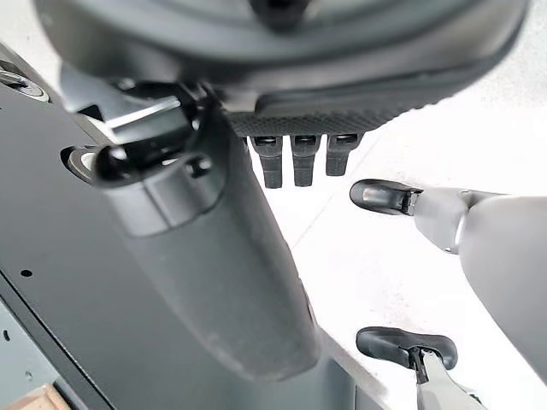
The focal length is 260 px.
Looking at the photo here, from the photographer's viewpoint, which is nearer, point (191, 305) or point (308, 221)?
point (191, 305)

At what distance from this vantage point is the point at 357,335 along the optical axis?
23.27 inches

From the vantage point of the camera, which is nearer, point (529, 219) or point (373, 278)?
point (529, 219)

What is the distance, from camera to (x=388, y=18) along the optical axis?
46mm

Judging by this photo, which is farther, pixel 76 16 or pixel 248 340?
pixel 248 340

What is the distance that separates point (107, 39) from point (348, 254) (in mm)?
594

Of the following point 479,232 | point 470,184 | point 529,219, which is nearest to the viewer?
point 529,219

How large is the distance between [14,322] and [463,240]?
48.1 centimetres

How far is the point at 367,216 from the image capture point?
0.571 m

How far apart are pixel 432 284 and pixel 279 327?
57.4cm

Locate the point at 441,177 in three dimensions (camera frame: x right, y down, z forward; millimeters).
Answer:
(344, -71, 524)

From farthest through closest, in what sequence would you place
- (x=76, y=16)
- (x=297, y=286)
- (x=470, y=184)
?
(x=470, y=184) → (x=297, y=286) → (x=76, y=16)

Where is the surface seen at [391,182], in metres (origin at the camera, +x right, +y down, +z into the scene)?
(0.255, -0.064, 0.549)

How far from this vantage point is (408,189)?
528mm

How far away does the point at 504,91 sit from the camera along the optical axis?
1.618ft

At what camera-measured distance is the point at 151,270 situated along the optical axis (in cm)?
6.5

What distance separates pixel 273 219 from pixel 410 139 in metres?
0.561

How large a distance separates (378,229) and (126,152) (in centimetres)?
57.5

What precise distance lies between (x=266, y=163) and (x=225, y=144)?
0.099 metres

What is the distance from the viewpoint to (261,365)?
0.279ft

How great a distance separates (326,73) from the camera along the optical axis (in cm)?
5.4

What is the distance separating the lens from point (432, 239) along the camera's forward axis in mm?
318

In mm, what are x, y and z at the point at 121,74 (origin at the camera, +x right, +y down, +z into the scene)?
(-30, -28, 52)
